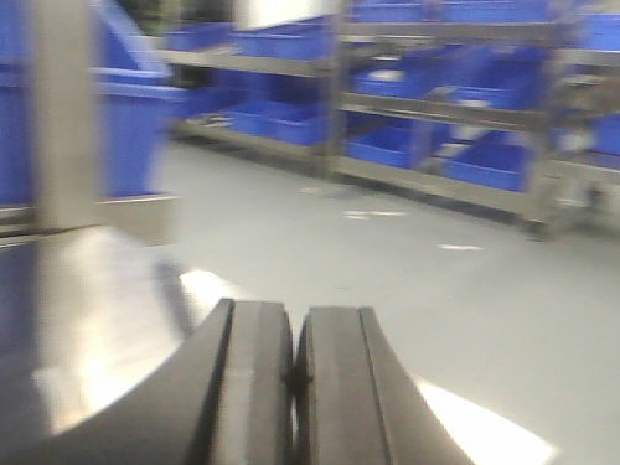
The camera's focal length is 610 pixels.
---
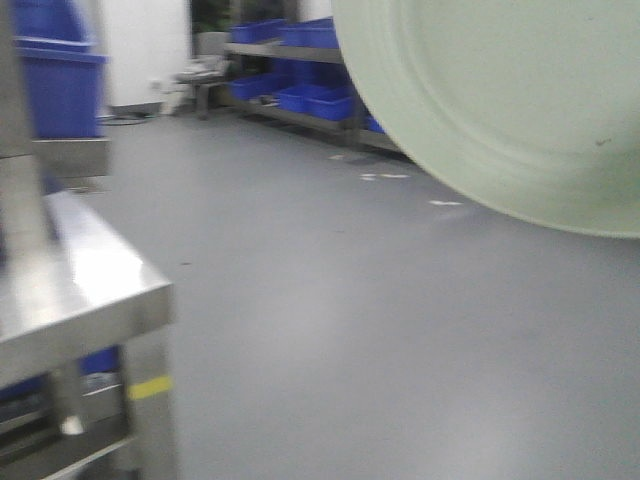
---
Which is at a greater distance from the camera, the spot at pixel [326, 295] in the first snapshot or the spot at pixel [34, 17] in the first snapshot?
spot at pixel [326, 295] in the first snapshot

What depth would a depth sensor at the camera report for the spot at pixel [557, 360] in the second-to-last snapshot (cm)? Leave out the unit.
195.6

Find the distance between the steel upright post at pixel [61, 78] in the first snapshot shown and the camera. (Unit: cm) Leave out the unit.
64.0

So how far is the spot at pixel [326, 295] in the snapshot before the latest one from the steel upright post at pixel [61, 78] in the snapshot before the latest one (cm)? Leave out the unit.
180.5

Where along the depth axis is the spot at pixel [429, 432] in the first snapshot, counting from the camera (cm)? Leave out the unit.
8.2

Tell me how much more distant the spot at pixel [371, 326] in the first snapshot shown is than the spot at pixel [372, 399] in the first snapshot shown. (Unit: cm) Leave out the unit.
2.1

